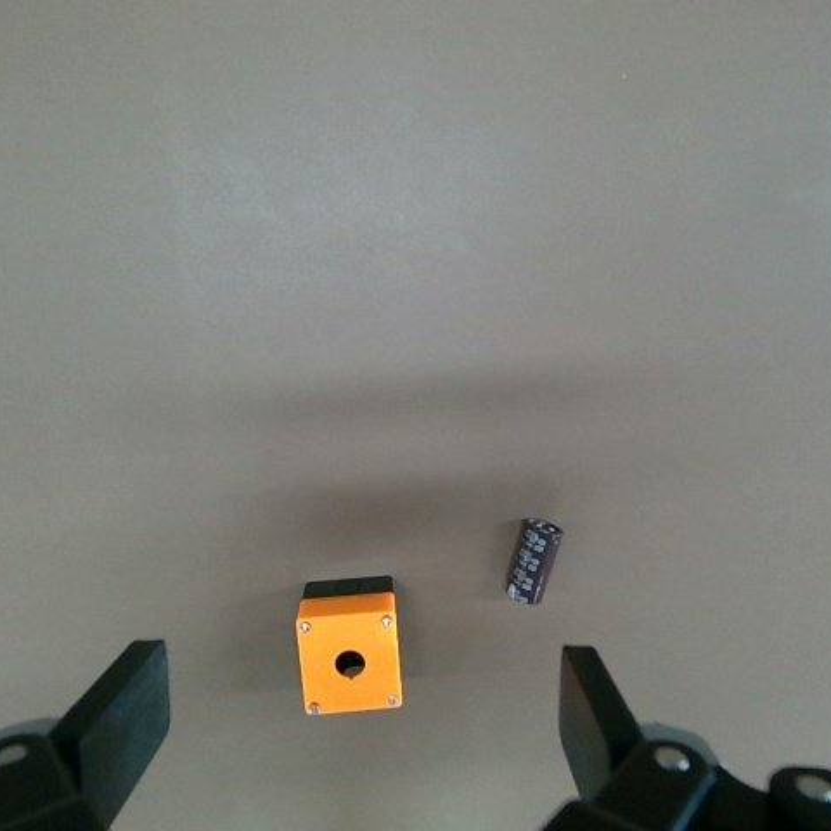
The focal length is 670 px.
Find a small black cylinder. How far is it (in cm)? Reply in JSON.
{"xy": [539, 537], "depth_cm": 51.9}
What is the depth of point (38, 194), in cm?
46.8
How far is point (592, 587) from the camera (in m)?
0.555
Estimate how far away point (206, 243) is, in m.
0.482
